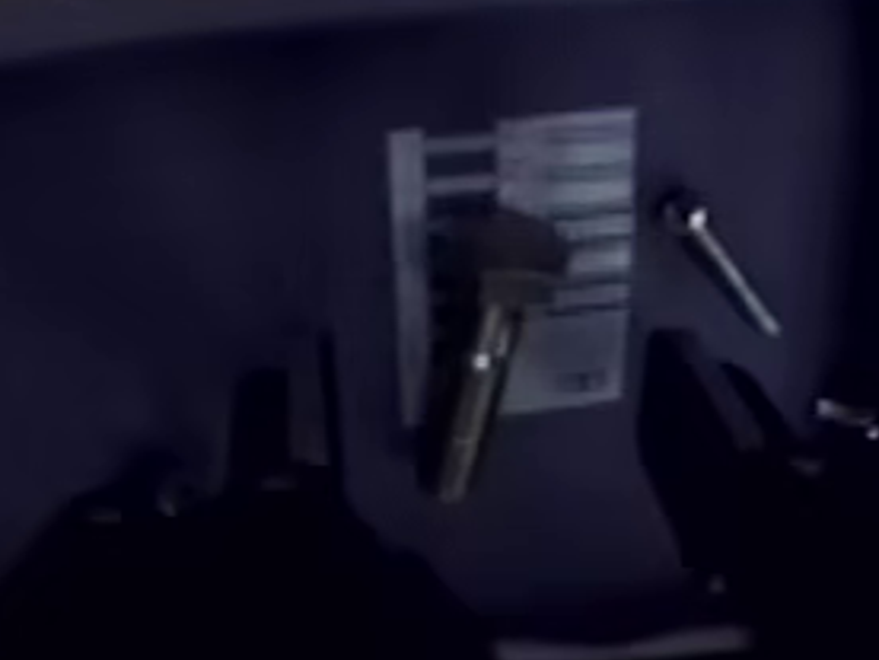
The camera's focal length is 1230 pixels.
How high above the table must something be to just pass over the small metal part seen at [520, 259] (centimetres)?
2.1 cm
